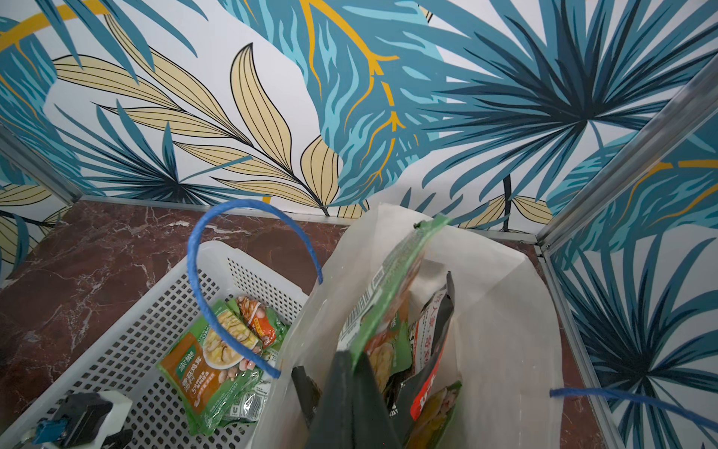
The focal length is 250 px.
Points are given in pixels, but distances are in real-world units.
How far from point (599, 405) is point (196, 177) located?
2.885 feet

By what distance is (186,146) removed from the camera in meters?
0.514

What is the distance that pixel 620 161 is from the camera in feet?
1.408

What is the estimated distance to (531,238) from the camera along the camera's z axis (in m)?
0.604

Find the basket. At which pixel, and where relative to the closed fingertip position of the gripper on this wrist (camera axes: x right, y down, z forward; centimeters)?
(116, 349), offset (-34.1, 12.3, 26.8)

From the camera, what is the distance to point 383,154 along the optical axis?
488 millimetres

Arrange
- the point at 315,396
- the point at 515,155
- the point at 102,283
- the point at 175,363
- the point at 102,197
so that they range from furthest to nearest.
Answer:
the point at 102,197 > the point at 102,283 > the point at 515,155 > the point at 175,363 > the point at 315,396

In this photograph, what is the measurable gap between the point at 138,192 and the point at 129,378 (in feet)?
1.416

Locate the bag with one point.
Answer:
[504, 311]

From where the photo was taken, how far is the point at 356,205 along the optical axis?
59.9 centimetres

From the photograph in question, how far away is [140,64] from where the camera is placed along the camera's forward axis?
0.401m

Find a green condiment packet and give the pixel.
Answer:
(392, 287)

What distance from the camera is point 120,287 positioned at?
0.506 meters

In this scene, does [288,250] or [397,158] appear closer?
[397,158]

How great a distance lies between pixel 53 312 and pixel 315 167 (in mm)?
556

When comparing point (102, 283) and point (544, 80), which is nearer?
point (544, 80)

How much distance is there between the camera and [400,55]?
361mm

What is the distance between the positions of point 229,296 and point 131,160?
366 mm

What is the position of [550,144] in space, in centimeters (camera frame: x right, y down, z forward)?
(34.7, -12.4, 44.1)

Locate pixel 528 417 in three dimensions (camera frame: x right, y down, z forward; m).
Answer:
(0.145, 0.150, 0.207)
